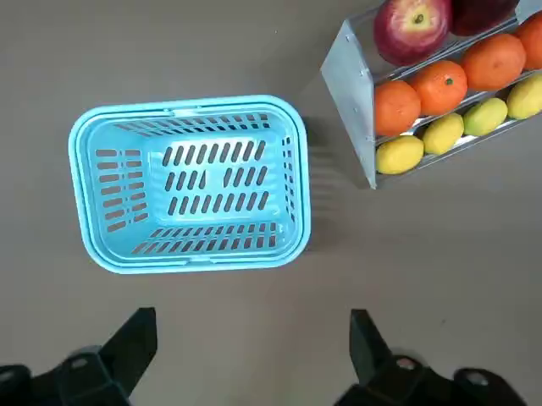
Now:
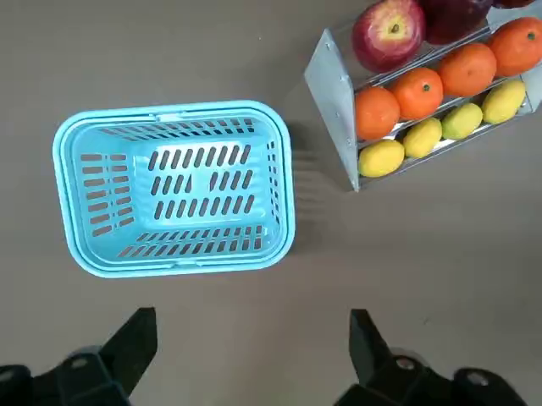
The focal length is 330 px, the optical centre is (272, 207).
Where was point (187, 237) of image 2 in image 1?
[201, 233]
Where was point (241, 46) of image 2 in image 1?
[257, 40]
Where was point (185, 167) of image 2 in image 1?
[199, 162]
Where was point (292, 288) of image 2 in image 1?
[306, 286]
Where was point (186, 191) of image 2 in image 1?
[200, 187]
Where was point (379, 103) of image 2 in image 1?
[399, 98]
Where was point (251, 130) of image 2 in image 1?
[267, 126]
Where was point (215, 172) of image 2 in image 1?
[229, 169]
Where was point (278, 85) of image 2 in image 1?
[293, 80]
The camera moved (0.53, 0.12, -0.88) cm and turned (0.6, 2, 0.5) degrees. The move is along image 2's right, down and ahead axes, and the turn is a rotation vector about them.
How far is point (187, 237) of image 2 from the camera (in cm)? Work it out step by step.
Match in image 1: (201, 233)
Lens distortion: small
Without the rotation = (201, 233) rotated by (-0.6, -2, -0.5) degrees = (189, 237)
Shift in x = 189 - 187 = 2 px, too small to triangulate
Depth by eye ~ 57.6 cm
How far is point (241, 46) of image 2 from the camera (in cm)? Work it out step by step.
Match in image 1: (257, 40)
Lens distortion: small
Without the rotation = (257, 40) rotated by (-0.6, -2, -0.5) degrees = (244, 44)
Shift in x = 244 - 241 = 3 px, too small to triangulate
Depth by eye ~ 58.9 cm
